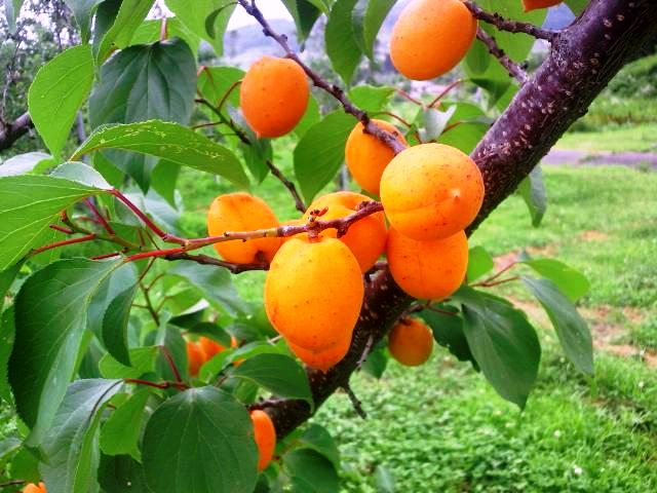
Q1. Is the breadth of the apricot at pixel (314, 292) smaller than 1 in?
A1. nope

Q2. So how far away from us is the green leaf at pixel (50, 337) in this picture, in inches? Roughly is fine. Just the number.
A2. 17

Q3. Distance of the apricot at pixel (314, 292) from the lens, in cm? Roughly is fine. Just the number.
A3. 41

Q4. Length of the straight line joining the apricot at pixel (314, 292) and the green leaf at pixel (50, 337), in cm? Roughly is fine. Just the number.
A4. 12

